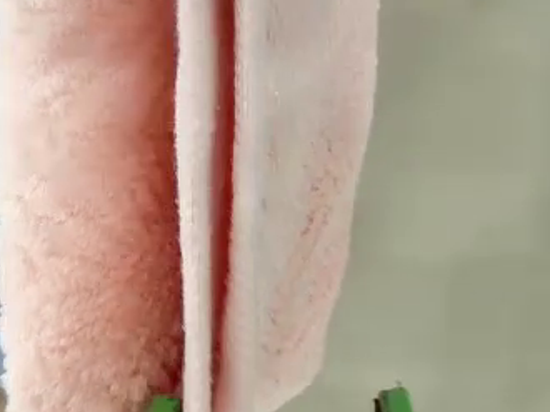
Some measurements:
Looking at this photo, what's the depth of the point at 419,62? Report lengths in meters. 0.501
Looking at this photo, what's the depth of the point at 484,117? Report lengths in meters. 0.488
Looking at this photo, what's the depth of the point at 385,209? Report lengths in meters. 0.527
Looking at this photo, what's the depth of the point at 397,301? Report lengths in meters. 0.532
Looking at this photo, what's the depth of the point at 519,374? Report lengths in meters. 0.498
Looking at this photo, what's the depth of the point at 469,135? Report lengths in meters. 0.494
